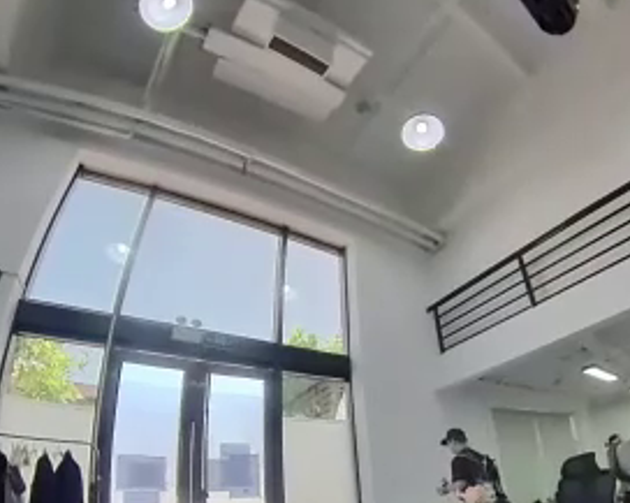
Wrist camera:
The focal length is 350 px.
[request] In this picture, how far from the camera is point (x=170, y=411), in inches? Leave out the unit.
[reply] 104.8
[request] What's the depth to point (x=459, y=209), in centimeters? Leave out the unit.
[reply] 443.8
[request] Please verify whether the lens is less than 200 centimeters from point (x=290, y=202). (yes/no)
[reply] No
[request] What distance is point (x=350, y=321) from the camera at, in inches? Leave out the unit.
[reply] 149.5
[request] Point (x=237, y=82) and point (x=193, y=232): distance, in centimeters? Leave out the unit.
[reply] 152.0
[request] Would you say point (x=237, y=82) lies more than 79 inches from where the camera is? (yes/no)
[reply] Yes
